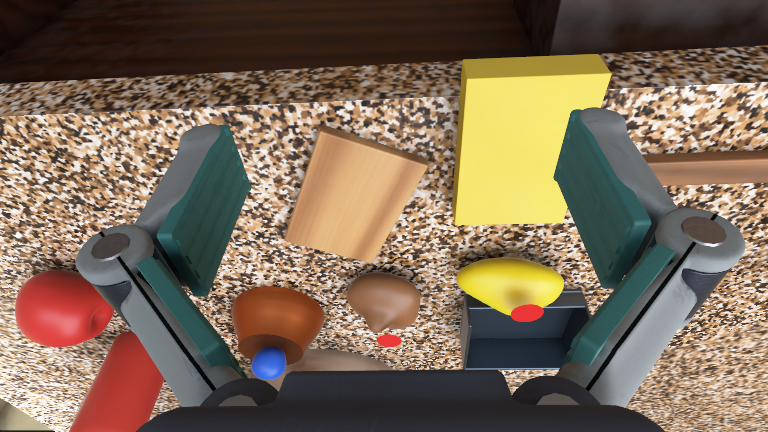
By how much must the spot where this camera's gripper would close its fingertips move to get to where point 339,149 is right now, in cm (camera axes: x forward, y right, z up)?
(24.9, -4.3, 3.7)

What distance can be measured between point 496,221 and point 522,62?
0.482ft

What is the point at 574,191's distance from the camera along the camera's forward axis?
0.122 meters

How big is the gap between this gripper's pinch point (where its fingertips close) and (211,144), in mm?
53

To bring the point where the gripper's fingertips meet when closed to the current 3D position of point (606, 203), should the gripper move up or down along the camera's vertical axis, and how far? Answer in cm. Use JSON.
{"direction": "down", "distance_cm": 1.7}

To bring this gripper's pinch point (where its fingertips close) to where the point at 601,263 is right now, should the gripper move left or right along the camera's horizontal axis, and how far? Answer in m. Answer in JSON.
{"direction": "right", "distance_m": 0.049}

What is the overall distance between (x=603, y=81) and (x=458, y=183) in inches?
5.21

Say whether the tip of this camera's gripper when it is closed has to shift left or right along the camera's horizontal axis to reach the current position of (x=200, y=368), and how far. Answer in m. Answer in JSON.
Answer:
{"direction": "left", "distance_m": 0.037}

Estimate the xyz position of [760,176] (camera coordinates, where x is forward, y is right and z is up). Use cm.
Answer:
(39.0, 33.1, 3.5)

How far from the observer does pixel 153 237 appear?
4.08 inches

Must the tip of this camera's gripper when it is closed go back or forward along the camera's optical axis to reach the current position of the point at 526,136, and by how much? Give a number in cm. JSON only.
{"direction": "forward", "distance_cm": 21.2}

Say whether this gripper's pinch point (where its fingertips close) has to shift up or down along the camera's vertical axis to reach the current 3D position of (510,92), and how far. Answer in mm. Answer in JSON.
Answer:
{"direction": "up", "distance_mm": 69}

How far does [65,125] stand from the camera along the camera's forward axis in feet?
1.272

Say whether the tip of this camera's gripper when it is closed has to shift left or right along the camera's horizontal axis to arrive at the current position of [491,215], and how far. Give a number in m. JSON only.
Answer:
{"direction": "right", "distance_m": 0.095}

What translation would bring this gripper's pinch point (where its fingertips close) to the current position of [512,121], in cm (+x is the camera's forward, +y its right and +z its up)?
(20.2, 9.3, 5.1)

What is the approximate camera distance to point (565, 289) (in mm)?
533

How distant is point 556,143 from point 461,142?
0.075 metres

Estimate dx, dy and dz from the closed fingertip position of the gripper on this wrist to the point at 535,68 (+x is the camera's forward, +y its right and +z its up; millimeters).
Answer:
(184, 105, 86)

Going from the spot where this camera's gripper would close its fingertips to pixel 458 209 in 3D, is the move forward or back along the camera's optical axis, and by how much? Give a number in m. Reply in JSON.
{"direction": "forward", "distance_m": 0.270}

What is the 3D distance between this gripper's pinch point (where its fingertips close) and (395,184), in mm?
276
